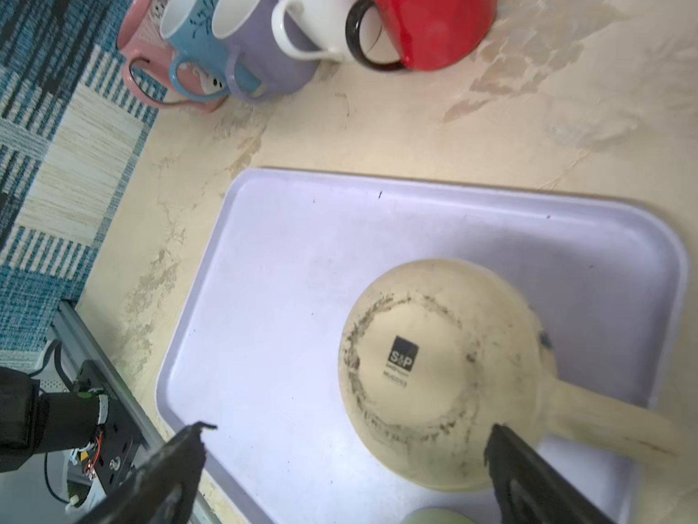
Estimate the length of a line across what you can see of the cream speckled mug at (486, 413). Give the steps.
Actual size: about 7.4 cm
Edges: (424, 487), (550, 339)
Size in pixels = sqrt((550 - 424)^2 + (487 - 339)^2) = 194 px
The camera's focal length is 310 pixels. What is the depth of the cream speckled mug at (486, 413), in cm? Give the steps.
Distance from the camera = focal length * actual size / size in pixels = 310 * 7.4 / 194 = 11.8 cm
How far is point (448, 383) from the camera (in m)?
0.113
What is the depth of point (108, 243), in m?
0.543
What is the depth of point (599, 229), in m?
0.173
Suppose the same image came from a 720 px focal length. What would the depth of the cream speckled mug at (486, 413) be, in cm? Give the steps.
Distance from the camera = focal length * actual size / size in pixels = 720 * 7.4 / 194 = 27.5 cm
